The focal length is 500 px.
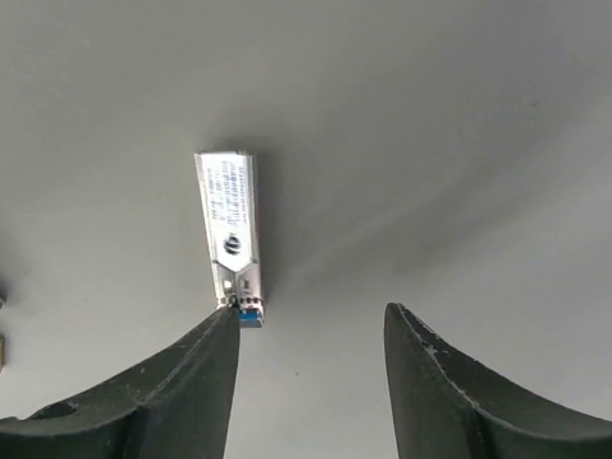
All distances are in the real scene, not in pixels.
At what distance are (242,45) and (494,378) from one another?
94 millimetres

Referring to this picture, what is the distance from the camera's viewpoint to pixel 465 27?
0.407 feet

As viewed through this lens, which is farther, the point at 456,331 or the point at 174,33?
the point at 456,331

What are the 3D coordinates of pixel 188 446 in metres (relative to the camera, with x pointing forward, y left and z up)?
(0.093, 0.022, -0.041)

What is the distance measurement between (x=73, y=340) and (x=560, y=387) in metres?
0.180

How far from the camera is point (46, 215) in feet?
0.456

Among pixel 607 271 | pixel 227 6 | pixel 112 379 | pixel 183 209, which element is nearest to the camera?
pixel 112 379

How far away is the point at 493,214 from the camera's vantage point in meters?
0.150

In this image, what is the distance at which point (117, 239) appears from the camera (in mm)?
144

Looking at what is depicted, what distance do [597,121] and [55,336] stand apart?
6.91 inches

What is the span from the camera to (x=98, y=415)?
7.3 centimetres

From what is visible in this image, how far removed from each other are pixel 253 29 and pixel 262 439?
0.146m

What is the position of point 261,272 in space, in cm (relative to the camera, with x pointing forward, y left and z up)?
(15.3, 1.3, -1.3)

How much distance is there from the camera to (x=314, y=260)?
0.153 meters

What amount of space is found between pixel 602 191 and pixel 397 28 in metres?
0.082

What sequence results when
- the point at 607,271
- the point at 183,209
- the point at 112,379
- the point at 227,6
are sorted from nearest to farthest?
the point at 112,379
the point at 227,6
the point at 183,209
the point at 607,271

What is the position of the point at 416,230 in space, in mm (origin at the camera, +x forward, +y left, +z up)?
(151, -34, 0)

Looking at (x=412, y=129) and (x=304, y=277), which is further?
(x=304, y=277)

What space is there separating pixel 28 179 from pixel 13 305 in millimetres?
43

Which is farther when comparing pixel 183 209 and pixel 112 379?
pixel 183 209

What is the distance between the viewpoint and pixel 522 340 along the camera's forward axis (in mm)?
176

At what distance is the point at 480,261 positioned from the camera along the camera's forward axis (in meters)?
0.158

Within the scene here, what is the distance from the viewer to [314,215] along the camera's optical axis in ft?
0.478
